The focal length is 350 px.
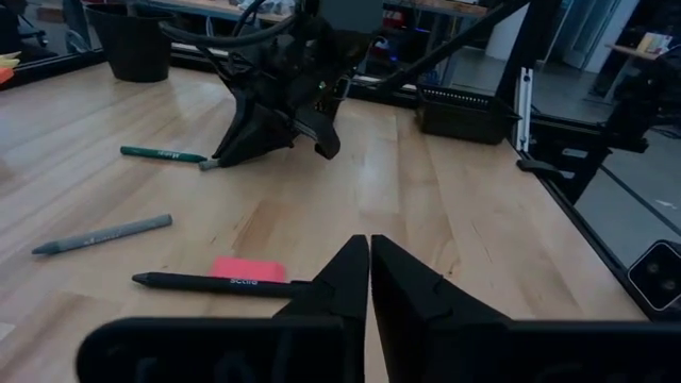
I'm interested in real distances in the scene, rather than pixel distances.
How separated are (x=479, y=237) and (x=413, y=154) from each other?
6.91 inches

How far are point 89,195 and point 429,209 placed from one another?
1.049 feet

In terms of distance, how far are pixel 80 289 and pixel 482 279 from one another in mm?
293

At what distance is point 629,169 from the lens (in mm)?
2862

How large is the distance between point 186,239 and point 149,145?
0.18 m

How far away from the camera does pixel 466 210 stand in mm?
374

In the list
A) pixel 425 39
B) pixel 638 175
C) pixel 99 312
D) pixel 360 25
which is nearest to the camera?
pixel 99 312

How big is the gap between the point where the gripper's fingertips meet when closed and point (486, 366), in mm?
69

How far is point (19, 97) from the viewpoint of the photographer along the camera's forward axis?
1.442ft

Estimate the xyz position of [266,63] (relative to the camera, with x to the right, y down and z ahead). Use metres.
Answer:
(-0.077, -0.133, 0.347)

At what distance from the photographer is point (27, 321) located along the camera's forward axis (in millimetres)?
197

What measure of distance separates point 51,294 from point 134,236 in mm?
64

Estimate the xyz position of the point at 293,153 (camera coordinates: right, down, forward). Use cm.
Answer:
(-6.1, -5.1, 42.5)

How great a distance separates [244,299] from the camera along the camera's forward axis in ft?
0.77

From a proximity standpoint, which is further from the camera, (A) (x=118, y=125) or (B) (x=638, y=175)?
(B) (x=638, y=175)

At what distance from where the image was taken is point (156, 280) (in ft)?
0.74

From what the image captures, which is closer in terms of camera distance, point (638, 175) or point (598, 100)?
point (638, 175)

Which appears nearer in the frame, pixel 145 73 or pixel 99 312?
pixel 99 312

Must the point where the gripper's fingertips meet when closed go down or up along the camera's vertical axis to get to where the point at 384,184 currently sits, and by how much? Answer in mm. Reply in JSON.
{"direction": "up", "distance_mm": 31}

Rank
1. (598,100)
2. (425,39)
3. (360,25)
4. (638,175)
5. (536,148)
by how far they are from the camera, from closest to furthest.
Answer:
(360,25), (536,148), (638,175), (425,39), (598,100)

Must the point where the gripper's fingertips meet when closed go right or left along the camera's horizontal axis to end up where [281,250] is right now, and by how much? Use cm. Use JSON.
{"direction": "left", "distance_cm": 6.0}

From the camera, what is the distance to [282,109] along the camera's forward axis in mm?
365

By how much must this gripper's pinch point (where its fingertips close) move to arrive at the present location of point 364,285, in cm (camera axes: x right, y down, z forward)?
(-0.6, 0.0, -3.7)

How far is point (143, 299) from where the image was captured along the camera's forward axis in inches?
8.68

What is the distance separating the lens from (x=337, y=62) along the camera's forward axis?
37.5 centimetres

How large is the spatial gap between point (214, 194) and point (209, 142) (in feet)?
0.38

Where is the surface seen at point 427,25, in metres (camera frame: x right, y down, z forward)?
(0.829, -1.669, 3.364)
